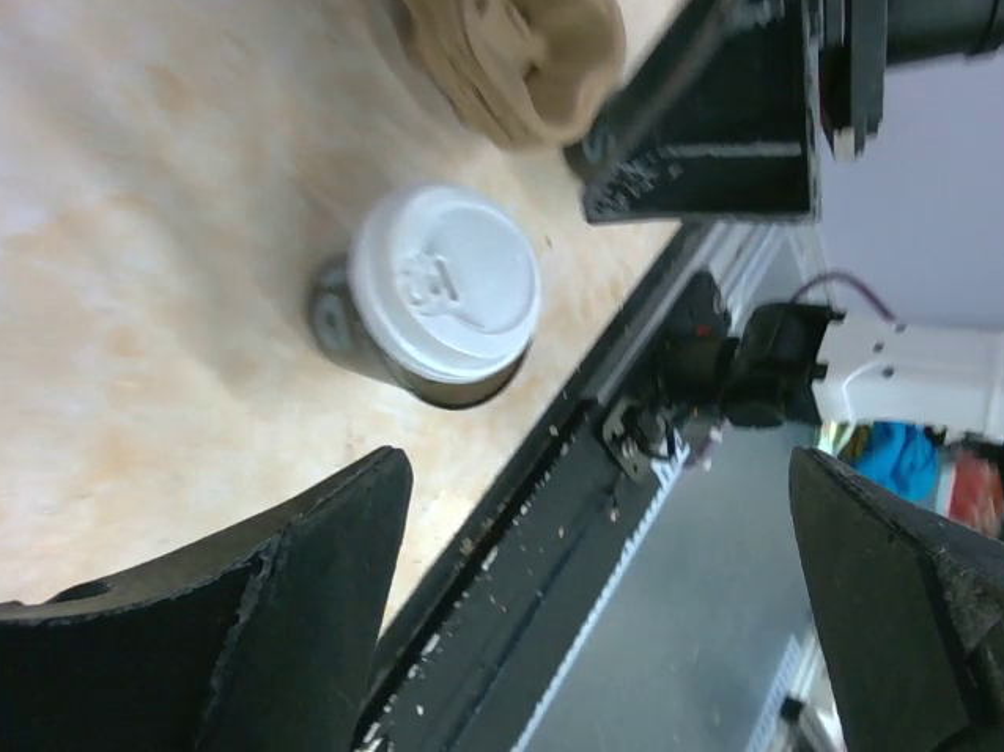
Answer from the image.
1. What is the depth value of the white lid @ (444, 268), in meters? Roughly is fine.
About 0.29 meters.
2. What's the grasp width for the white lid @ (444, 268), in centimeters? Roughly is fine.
About 8 centimeters.
